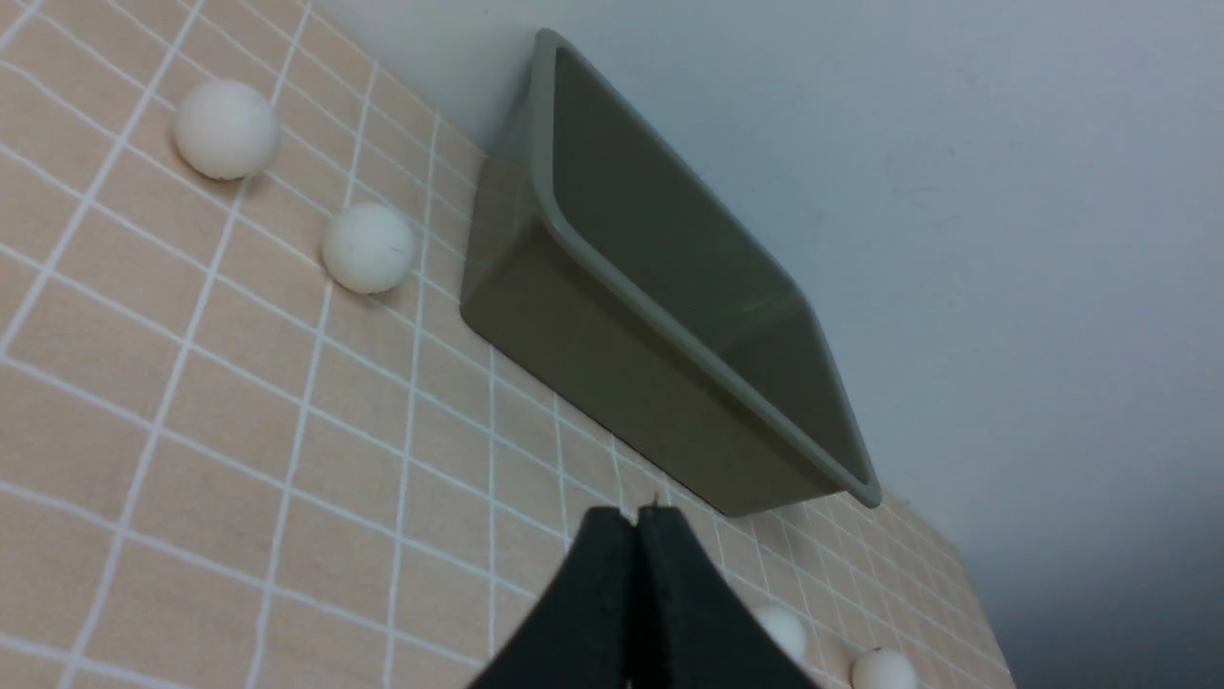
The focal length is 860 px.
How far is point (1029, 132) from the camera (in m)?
0.618
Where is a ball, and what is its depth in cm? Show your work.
Location: (227, 125)
Endpoints: (215, 178), (238, 82)
Size in pixels = √((238 − 215)² + (178 − 82)²) = 99 px
Physical size ≈ 3.9 cm
Depth = focal length × physical size / size in pixels = 860 × 3.9 / 99 = 33.9 cm
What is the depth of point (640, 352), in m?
0.445
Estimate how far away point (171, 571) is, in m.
0.249
